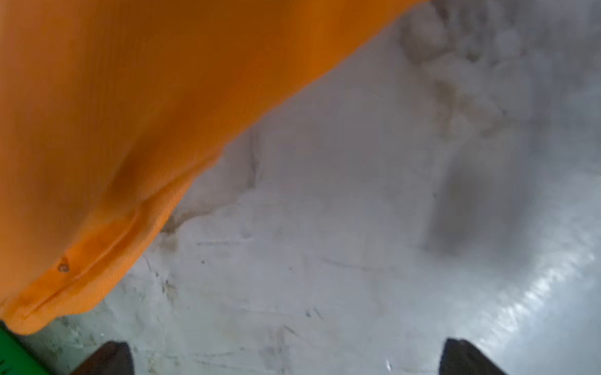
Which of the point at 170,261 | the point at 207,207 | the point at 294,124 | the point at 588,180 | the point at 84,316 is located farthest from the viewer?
the point at 84,316

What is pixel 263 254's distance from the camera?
0.141 metres

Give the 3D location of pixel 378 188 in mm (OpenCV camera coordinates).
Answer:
(25, 0, 112)

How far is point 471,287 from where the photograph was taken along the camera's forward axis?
0.112 metres

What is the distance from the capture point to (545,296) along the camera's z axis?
0.345ft

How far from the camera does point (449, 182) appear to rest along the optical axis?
0.339ft

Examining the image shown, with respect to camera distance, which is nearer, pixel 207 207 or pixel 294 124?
pixel 294 124

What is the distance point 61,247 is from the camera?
9.6 cm

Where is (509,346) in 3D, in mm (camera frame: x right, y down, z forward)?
(65, 46, 115)

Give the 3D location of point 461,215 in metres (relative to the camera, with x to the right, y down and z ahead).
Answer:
(0.048, 0.007, 0.106)

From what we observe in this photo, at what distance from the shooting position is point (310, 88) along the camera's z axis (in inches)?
4.31

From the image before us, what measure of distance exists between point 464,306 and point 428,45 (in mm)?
77

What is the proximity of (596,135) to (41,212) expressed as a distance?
0.139 meters

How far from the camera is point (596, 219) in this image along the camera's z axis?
93 mm

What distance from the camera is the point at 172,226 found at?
0.156 m

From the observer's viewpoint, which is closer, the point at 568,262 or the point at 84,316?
the point at 568,262

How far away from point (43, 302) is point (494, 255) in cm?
19.2

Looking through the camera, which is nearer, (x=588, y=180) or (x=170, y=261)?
(x=588, y=180)

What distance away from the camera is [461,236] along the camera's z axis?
0.108 metres

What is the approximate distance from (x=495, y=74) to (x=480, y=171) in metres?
0.025

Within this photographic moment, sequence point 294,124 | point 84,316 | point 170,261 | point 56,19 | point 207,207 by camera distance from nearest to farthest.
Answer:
point 56,19, point 294,124, point 207,207, point 170,261, point 84,316

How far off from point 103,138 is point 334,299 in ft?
0.311

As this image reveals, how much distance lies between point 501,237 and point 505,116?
1.29 inches
